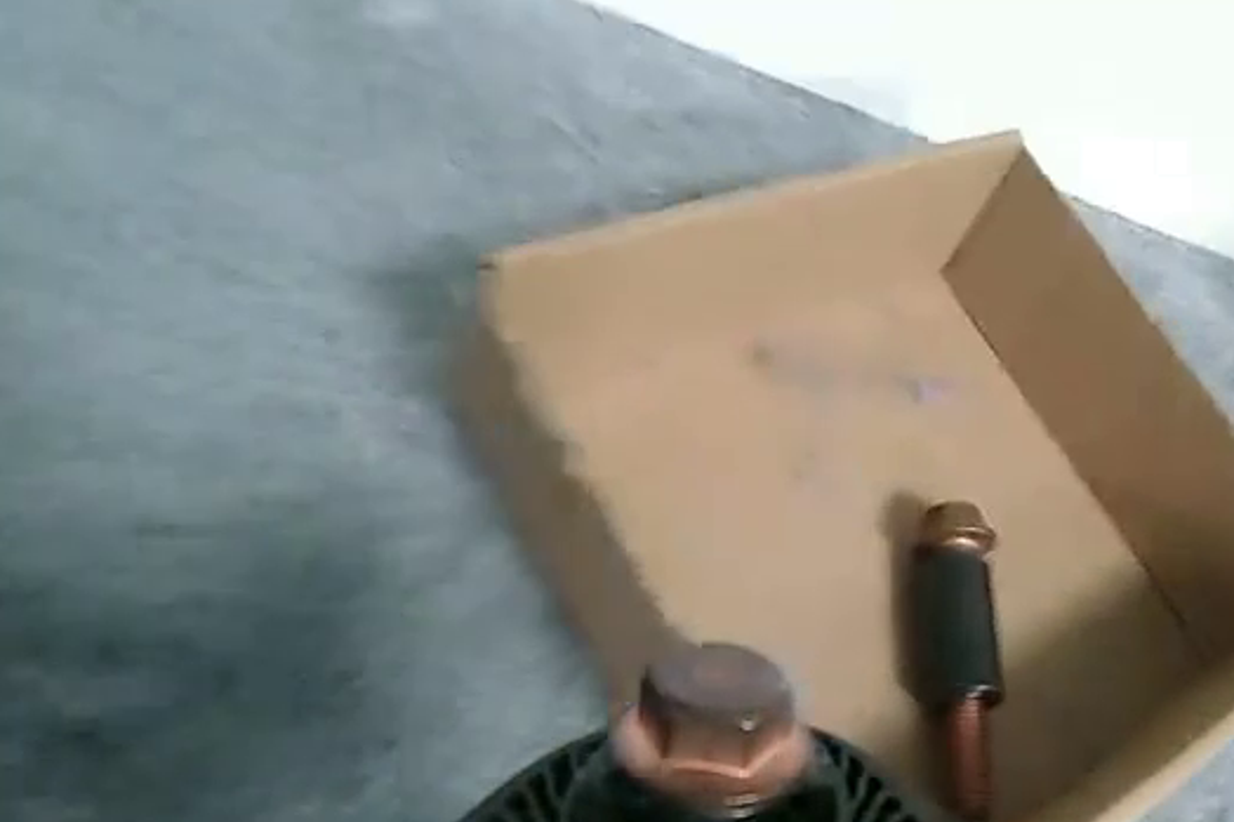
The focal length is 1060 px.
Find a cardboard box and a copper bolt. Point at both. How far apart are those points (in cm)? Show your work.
Cardboard box: at (721, 392), depth: about 26.8 cm
Copper bolt: at (717, 738), depth: about 10.8 cm
Difference across the image: about 6.0 cm
Depth difference = 26.8 - 10.8 = 16.0 cm
Total distance = sqrt(difference across the image^2 + depth difference^2) = sqrt(6.0^2 + 16.0^2) = 17.1 cm
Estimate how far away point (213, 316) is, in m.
0.230
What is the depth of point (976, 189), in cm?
28.2
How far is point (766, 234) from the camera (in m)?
0.245
